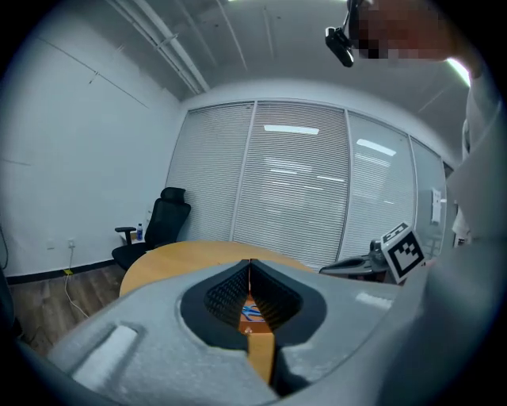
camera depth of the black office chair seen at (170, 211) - 125.6 centimetres
